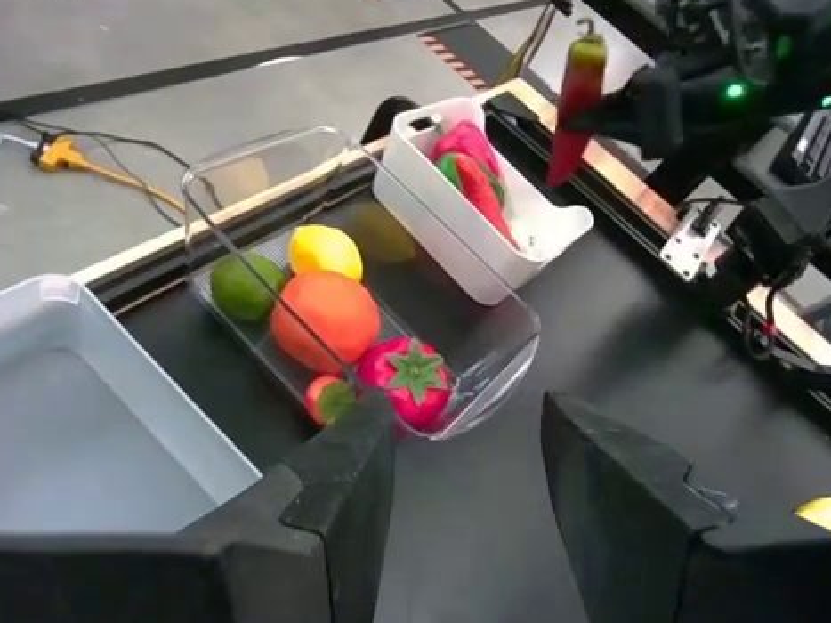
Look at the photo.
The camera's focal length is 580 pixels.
Closer to the gripper's fingertips: the yellow lemon or the round orange fruit located at (324,315)?
[a] the round orange fruit [b] the yellow lemon
[a]
Which is it in the photo: is the green cap located at (413,380) up or down from the yellow lemon?
[a] up [b] down
[b]
With a forward move of 50 centimeters, do the fingertips end up beyond where they'd be level with the green cap located at (413,380)?
[a] Yes [b] No
[a]
Is the claw currently positioned right of the green cap located at (413,380)?
[a] No [b] Yes
[b]
